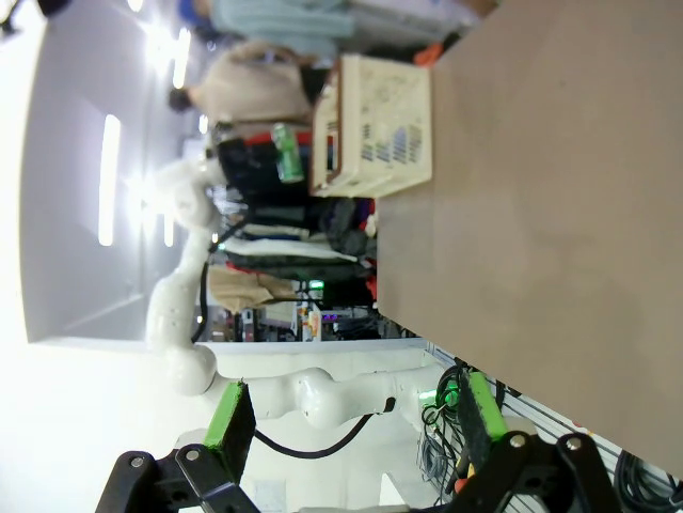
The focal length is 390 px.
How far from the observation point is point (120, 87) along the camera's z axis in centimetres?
243.8

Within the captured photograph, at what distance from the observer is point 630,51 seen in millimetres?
285

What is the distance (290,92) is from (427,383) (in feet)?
5.857

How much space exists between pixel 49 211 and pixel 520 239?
2.210 m

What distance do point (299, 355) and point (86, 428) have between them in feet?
3.583

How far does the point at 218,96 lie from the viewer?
6.513 feet

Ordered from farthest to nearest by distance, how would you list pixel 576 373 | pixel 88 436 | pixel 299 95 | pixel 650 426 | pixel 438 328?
pixel 299 95
pixel 88 436
pixel 438 328
pixel 576 373
pixel 650 426

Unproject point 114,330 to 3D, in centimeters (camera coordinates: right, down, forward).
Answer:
(-160.1, 45.3, 233.3)

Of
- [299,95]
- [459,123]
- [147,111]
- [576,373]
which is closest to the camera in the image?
[576,373]

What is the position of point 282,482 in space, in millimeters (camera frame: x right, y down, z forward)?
(-298, 1004, 1591)

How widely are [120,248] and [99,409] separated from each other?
1472 mm

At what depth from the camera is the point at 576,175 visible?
0.395 meters

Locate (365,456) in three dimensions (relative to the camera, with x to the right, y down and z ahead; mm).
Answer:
(89, 907, 1689)

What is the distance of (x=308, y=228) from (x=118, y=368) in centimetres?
109.3

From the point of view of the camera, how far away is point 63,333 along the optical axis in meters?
1.721

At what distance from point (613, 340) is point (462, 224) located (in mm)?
370

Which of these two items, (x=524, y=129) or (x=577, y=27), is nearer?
(x=577, y=27)

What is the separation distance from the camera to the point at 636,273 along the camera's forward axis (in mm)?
313

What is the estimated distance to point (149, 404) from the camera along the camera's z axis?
1.485m

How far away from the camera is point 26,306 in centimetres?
141.5

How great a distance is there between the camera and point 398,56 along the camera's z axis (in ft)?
5.958

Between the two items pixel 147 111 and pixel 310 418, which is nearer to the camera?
pixel 310 418

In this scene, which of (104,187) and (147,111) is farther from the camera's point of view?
(147,111)
